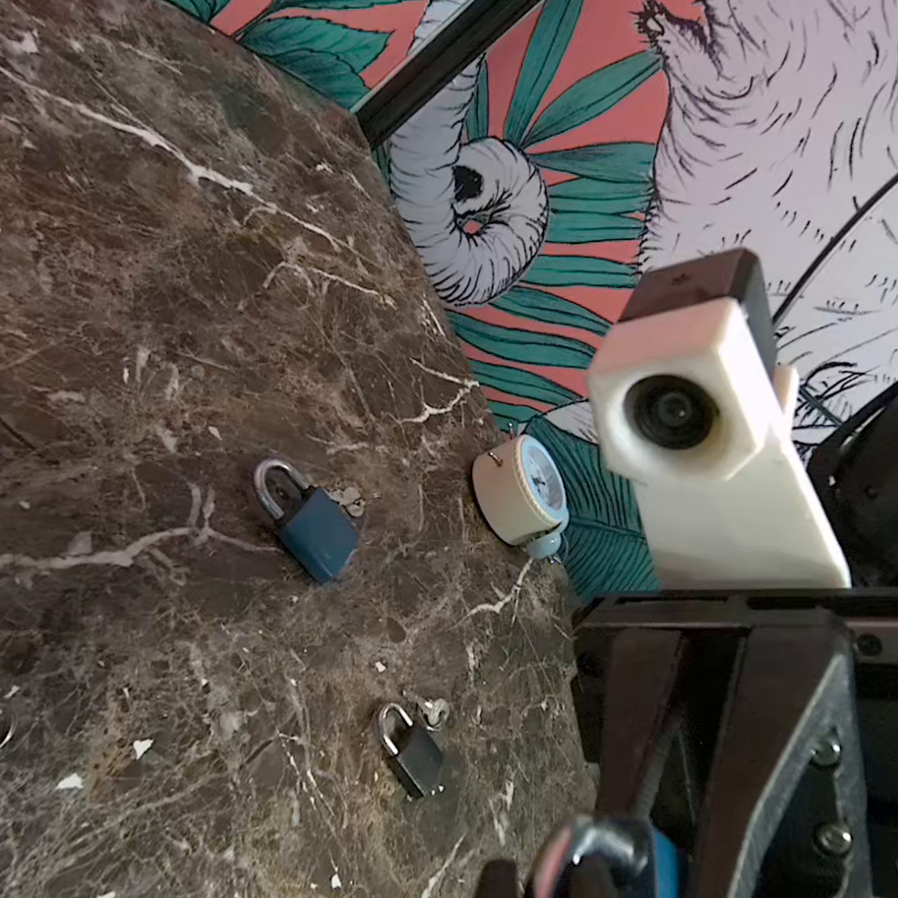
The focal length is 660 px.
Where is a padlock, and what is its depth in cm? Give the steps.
Position in the image: (315, 533)
Opposite edges: (258, 465), (346, 564)
Size in the image = √((346 − 258)² + (564 − 465)²) = 132 px
Real size ≈ 7.3 cm
Distance from the camera = focal length × real size ÷ size in the image = 660 × 7.3 ÷ 132 = 36.5 cm
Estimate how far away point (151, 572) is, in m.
0.303
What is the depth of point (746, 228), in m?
0.653
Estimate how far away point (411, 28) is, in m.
0.685
